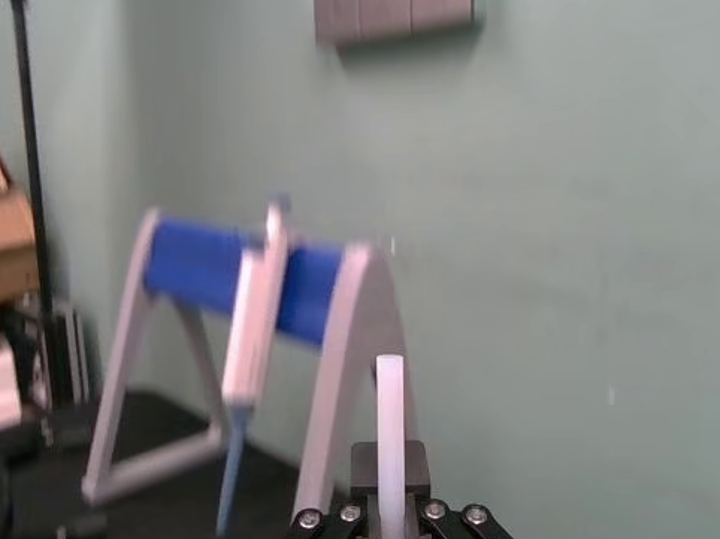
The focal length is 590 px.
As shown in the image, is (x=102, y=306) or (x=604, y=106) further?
(x=102, y=306)

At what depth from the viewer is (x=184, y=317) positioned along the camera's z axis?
607 mm

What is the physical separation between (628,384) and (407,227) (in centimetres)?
34.0

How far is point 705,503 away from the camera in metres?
0.62

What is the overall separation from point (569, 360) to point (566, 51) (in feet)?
1.15

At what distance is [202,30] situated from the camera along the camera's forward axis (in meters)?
1.07

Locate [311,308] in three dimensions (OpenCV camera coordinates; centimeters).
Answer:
(-3.4, 2.7, 41.1)

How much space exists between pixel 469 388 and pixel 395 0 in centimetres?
51.5

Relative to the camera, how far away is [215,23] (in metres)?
1.03

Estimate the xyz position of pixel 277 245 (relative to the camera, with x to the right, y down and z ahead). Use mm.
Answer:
(-58, -17, 410)

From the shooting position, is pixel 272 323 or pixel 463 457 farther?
pixel 463 457

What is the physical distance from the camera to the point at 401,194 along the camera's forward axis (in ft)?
2.70

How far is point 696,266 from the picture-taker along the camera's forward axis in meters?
0.59

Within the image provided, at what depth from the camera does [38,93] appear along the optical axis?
162.3 centimetres

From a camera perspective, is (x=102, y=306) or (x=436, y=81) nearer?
(x=436, y=81)

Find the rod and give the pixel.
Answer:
(390, 453)

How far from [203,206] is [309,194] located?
309 mm

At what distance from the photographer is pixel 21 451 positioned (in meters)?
0.40
